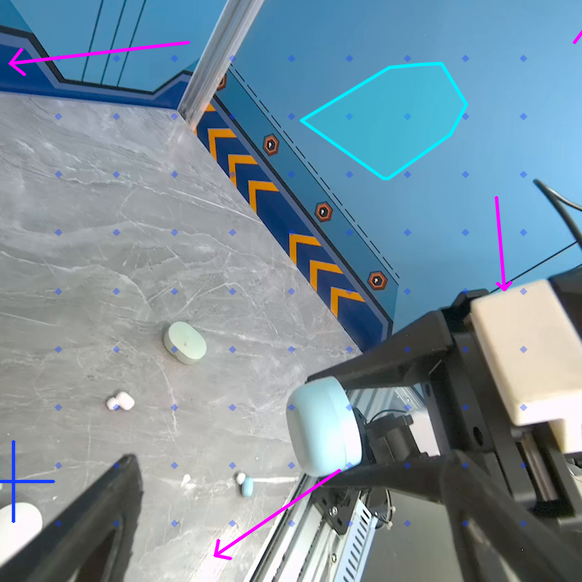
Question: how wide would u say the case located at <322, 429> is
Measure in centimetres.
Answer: 3.2

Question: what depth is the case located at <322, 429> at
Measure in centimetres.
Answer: 14.6

